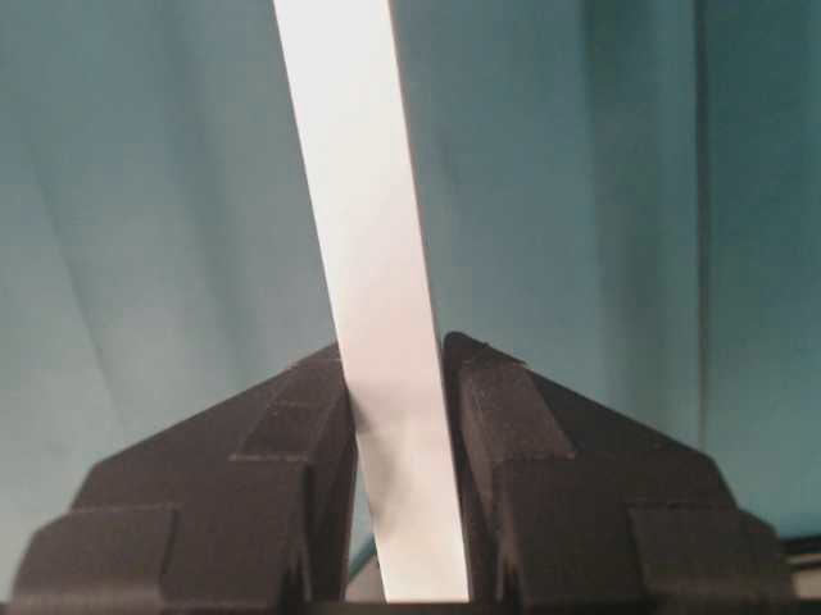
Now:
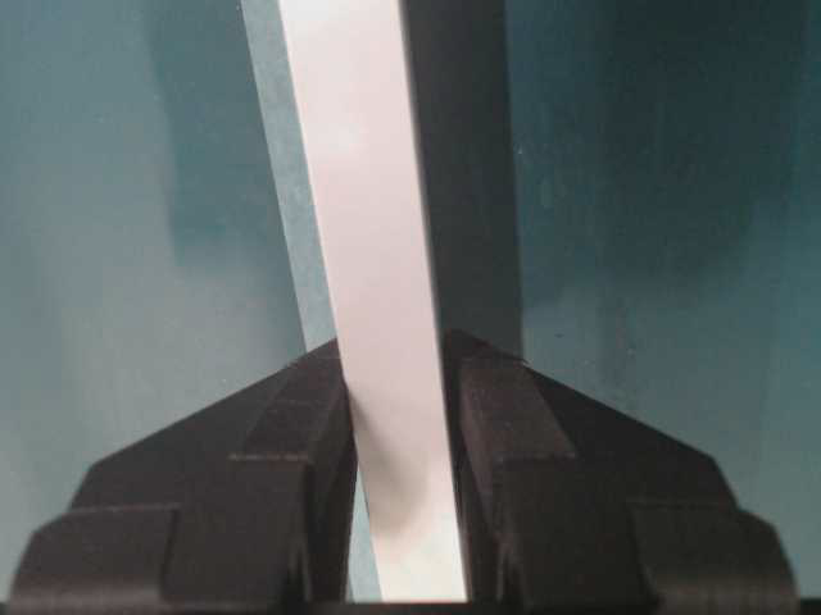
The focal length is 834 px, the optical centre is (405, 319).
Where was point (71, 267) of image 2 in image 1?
[213, 106]
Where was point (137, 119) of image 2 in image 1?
[241, 44]
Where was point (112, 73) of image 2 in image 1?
[233, 26]
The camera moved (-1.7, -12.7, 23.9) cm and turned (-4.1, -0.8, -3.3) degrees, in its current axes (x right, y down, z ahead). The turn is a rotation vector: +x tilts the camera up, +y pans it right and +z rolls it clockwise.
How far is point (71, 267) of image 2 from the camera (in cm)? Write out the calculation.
In image 1: (213, 106)
Lens distortion: small
Without the rotation = (213, 106) rotated by (4.1, 0.8, 3.3) degrees = (236, 31)
Shift in y = 31 − 267 = -236 px
Pixels from centre = 31 − 319 = -288 px
Depth = (focal length × move down − pixels from centre × move ahead) / shift = (834 × (-12.7) − (-288) × 23.9) / (-236) = (-10591.8 − (-6883.2)) / (-236) = -3708.6 / (-236) = 15.7 cm
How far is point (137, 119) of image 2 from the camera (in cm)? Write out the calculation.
In image 1: (241, 44)
Lens distortion: small
Without the rotation = (241, 44) rotated by (4.1, 0.8, 3.3) degrees = (267, -32)
Shift in y = -32 − 119 = -151 px
Pixels from centre = -32 − 319 = -351 px
Depth = (focal length × move down − pixels from centre × move ahead) / shift = (834 × (-12.7) − (-351) × 23.9) / (-151) = (-10591.8 − (-8388.9)) / (-151) = -2202.9 / (-151) = 14.6 cm
